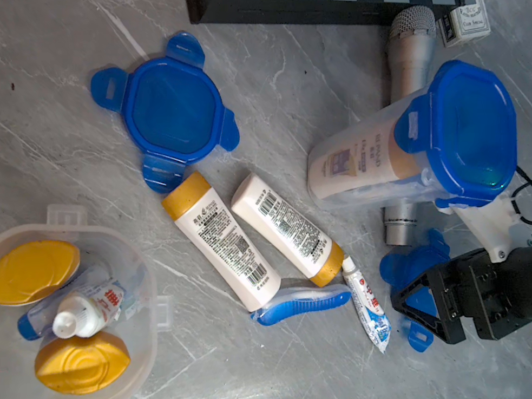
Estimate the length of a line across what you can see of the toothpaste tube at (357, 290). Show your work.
Real size ≈ 10.0 cm
Edge pixels: (342, 261), (387, 345)
Apparent size = √((387 − 342)² + (345 − 261)²) = 95 px
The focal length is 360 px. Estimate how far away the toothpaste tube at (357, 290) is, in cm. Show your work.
Distance from the camera = focal length × real size / apparent size = 360 × 10.0 / 95 = 37.9 cm
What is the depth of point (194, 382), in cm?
31.1
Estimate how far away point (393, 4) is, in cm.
36.7
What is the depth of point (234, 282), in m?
0.31
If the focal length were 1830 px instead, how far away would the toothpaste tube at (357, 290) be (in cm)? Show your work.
Distance from the camera = focal length × real size / apparent size = 1830 × 10.0 / 95 = 192.6 cm
